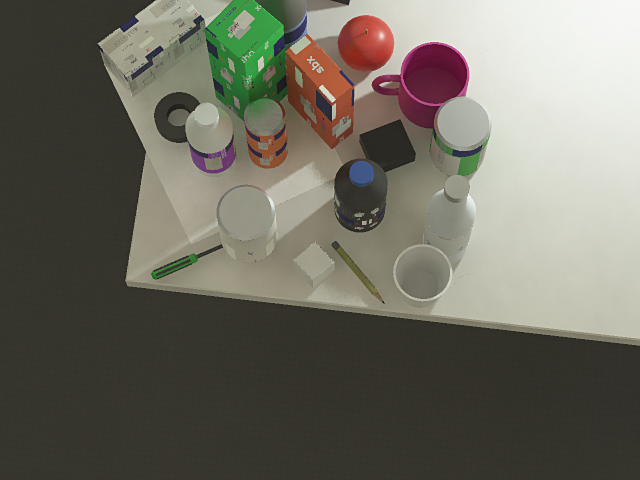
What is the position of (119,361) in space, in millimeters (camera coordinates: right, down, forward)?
(-335, 203, 2870)

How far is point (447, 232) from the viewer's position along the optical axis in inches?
83.49

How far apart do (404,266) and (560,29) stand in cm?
41.3

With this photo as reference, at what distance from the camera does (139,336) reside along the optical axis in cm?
288.3

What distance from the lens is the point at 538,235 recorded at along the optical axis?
7.430 feet

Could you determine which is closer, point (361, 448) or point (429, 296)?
point (429, 296)

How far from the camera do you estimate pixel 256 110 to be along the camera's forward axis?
2.175 metres

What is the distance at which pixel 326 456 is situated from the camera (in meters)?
2.822

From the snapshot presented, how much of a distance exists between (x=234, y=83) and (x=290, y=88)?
0.095m

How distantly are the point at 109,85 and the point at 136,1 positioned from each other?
0.166 meters

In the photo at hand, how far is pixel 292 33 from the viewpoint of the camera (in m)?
2.231

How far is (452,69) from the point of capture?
231.0 centimetres

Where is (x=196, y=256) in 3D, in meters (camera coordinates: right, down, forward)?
(-0.162, 0.022, 2.248)

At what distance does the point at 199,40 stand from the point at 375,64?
243 mm

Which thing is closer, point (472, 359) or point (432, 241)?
point (432, 241)

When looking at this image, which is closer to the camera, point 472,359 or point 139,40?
point 139,40

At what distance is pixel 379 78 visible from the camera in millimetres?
2257
